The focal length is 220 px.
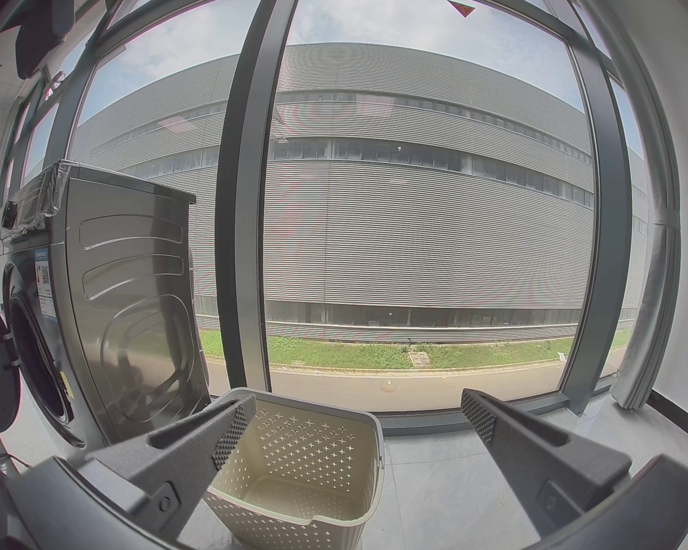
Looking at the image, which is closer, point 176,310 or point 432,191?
point 176,310

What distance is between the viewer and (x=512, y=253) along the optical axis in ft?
2.238

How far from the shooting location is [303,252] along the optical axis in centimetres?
70.0

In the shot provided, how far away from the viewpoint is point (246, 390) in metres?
0.480

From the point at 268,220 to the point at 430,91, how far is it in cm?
70.6

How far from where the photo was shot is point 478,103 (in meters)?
0.592

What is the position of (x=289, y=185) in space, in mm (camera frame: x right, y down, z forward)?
(-173, -279, 662)

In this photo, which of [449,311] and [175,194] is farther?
[449,311]

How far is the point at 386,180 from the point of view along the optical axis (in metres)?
0.656

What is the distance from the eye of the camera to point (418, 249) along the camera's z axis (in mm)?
686

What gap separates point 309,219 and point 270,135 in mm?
317

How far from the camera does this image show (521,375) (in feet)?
2.503

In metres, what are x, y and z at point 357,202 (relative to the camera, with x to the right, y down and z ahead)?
(0.040, -0.224, 0.667)

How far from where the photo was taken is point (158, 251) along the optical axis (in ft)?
1.411

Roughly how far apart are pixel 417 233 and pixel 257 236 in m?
0.505

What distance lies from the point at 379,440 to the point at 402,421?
0.504m

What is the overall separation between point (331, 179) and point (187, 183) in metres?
0.548

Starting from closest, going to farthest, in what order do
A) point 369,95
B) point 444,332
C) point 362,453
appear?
point 362,453 < point 369,95 < point 444,332

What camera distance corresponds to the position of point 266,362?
0.759 m

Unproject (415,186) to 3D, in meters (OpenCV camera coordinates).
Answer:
(0.225, -0.284, 0.658)

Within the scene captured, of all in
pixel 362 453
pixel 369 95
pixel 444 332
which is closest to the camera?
pixel 362 453

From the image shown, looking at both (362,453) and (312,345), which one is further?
(312,345)

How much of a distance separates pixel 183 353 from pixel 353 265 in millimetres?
567
